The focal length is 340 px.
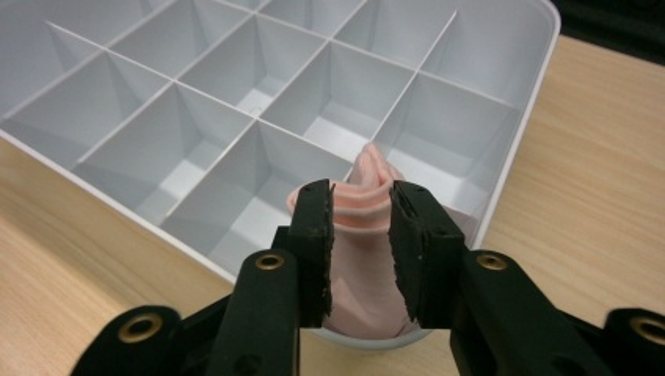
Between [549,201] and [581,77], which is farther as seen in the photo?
[581,77]

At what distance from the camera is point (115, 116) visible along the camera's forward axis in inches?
9.71

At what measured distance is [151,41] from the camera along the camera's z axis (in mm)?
246

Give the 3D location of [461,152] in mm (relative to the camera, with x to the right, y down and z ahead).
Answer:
(87, -23, 228)

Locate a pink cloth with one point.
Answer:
(361, 259)

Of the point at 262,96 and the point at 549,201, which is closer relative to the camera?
the point at 549,201

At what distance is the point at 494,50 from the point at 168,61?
0.800 ft

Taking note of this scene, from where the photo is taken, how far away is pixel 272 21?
23.5 centimetres

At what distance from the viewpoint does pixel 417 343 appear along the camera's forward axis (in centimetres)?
17.9

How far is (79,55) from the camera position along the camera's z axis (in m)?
0.24

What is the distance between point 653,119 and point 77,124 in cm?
42.2

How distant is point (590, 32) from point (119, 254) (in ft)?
6.08

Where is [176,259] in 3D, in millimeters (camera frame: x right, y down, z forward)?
(-93, 43, 204)

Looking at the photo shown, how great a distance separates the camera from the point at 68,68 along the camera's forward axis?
256 mm

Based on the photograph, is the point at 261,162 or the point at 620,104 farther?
the point at 620,104

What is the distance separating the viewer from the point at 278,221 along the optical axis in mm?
215

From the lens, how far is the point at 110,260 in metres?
0.20

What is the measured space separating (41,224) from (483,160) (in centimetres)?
28.1
